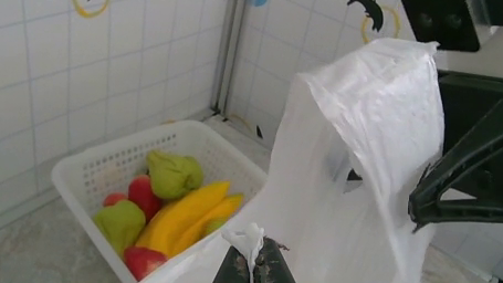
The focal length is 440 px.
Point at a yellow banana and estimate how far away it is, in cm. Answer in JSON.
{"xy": [177, 217], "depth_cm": 59.9}
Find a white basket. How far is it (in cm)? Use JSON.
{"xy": [84, 178], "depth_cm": 62.5}
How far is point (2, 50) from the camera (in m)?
0.547
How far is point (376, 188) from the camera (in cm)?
19.1
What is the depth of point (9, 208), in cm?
66.9
